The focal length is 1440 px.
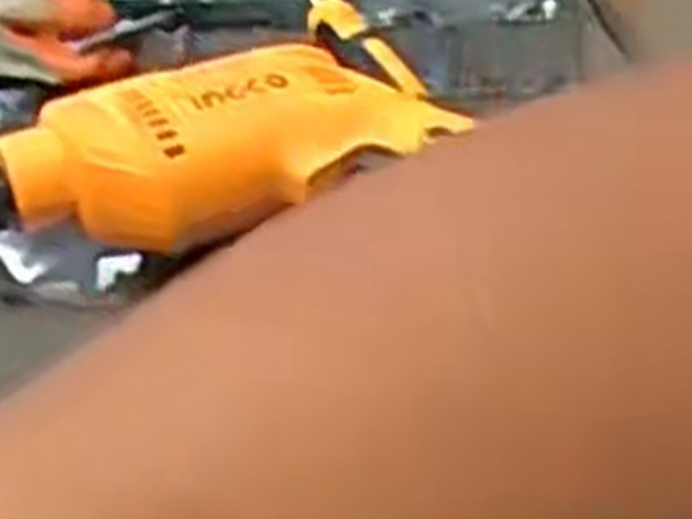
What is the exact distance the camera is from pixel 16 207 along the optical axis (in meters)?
0.63

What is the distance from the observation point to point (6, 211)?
61.9 centimetres

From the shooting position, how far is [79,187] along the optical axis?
0.62 m

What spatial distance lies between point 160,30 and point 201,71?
0.845 ft

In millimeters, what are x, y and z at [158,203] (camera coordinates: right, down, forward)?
(-79, -24, 617)

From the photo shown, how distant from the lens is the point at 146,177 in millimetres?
612

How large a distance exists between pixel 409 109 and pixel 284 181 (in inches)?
2.67

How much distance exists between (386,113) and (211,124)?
0.08 meters

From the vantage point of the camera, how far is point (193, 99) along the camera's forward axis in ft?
2.06

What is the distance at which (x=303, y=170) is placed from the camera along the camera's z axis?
625 millimetres

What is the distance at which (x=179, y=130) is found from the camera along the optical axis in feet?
2.01

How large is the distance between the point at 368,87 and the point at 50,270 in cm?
19.1

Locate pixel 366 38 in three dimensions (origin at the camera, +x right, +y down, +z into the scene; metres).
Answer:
(0.011, -0.120, 0.778)

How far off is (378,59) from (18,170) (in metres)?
0.23

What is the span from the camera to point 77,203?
628 millimetres

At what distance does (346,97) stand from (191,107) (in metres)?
0.07

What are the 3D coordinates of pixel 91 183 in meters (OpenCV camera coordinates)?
(-0.108, -0.032, 0.619)

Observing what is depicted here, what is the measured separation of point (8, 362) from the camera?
648mm
